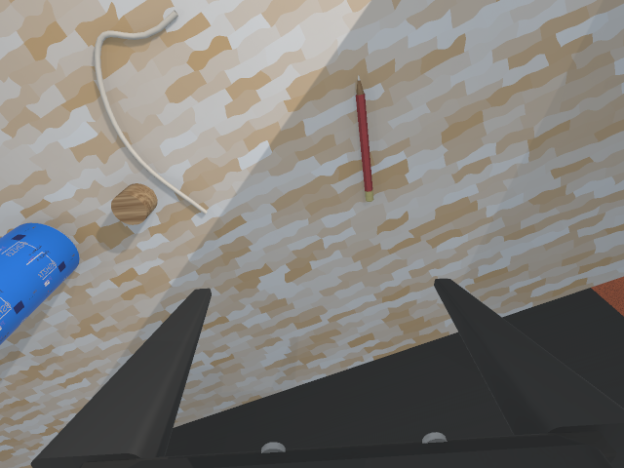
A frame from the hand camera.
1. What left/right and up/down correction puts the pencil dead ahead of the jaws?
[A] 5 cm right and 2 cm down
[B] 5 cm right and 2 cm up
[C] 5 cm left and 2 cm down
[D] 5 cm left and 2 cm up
B
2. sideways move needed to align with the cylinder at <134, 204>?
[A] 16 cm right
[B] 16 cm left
B
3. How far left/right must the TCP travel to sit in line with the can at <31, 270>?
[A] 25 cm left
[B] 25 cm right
A
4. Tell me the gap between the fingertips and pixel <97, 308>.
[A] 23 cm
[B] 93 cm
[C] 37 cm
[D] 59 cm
C
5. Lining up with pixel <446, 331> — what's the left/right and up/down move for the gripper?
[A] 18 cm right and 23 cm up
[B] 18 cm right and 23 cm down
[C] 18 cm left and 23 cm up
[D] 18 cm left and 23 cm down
B
